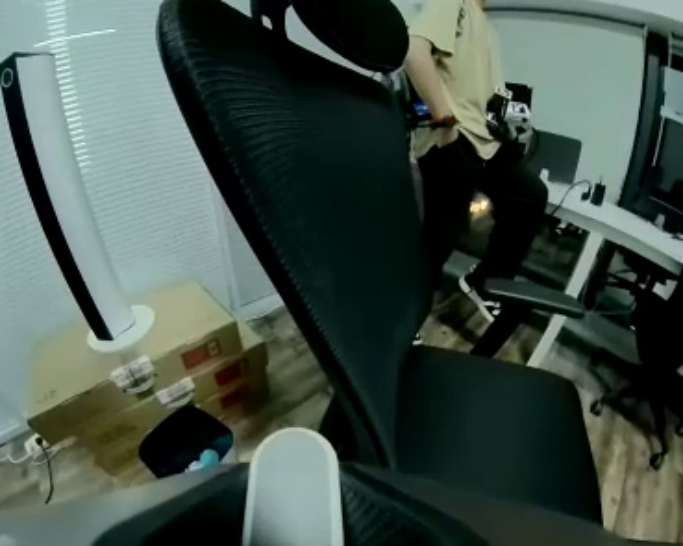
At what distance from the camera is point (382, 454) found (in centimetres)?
24.2

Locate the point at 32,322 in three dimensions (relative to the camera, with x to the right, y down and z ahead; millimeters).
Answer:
(-1150, 130, 661)

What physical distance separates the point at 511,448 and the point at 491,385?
0.521 feet

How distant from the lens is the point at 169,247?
1.045 m

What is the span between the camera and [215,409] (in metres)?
0.881

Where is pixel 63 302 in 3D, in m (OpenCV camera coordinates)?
(-1.042, 0.064, 0.751)

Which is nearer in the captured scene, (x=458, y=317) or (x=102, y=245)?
(x=102, y=245)

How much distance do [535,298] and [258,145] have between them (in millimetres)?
662

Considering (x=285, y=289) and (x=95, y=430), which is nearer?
(x=285, y=289)

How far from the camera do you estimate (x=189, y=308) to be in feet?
2.941

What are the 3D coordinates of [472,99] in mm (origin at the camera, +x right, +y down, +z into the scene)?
(479, -628, 942)

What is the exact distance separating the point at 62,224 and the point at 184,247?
58.3 cm

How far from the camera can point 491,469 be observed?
41.2 centimetres

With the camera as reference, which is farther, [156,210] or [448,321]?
[448,321]

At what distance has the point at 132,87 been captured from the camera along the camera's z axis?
0.756 m

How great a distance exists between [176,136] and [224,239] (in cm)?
48.7

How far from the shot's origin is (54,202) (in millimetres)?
486

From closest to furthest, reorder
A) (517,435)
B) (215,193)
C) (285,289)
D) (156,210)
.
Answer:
(285,289)
(517,435)
(156,210)
(215,193)

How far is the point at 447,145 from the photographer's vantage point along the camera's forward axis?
1016mm

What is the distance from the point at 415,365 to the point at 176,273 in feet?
3.389

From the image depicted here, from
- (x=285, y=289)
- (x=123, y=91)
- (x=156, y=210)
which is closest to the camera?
(x=285, y=289)

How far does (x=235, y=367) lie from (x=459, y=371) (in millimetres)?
715

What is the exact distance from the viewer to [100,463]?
22.69 inches
